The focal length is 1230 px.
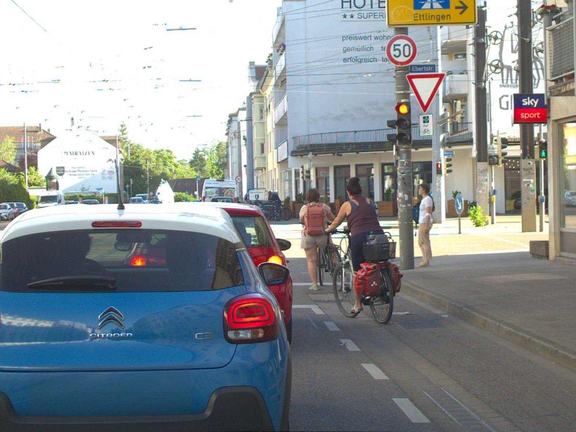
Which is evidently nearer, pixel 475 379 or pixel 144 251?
pixel 144 251

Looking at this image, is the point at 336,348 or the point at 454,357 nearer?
the point at 454,357

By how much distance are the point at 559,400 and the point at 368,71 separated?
65.8 metres

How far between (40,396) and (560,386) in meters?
5.30

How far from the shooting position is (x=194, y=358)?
18.4 feet

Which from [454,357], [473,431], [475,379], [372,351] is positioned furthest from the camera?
[372,351]

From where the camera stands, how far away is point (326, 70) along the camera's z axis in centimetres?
7381

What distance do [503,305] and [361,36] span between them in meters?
60.0

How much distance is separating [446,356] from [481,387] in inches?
70.0

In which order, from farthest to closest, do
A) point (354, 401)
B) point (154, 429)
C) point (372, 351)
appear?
point (372, 351) > point (354, 401) > point (154, 429)

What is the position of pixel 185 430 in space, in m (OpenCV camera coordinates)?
(-0.47, 0.97, 5.63)

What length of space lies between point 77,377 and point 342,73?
227ft

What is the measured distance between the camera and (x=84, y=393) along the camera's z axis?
5.56 m

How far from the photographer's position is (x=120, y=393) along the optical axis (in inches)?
219

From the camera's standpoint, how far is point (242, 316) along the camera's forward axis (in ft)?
19.0

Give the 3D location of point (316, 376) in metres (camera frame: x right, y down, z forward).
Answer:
(0.24, 1.37, 10.62)

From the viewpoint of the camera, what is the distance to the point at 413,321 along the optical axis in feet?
49.6

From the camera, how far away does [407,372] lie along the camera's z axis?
11.0 metres

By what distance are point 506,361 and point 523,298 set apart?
492cm

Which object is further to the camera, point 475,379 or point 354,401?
point 475,379

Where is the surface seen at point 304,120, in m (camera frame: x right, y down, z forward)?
(0.96, -5.72, 74.09)

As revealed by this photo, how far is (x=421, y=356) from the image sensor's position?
1201 cm

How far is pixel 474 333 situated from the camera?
1360 centimetres
